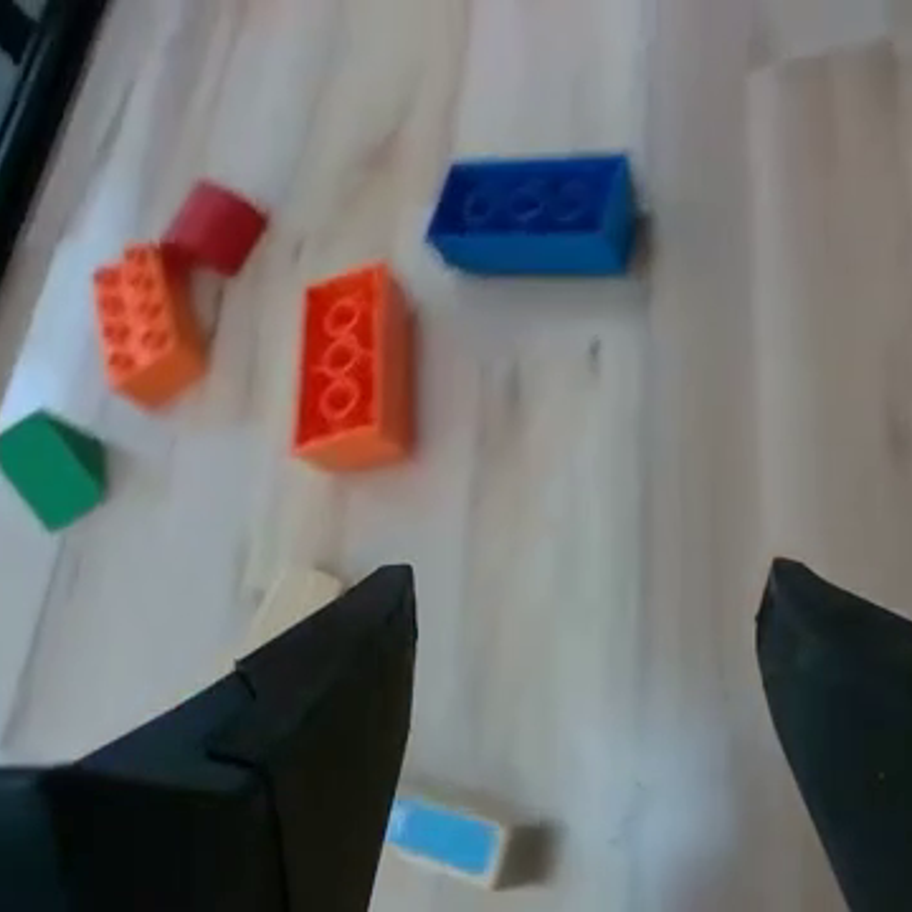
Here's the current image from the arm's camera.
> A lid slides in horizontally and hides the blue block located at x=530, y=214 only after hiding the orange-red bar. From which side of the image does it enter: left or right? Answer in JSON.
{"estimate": "left"}
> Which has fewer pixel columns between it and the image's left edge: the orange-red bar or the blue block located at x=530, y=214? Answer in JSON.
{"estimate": "the orange-red bar"}
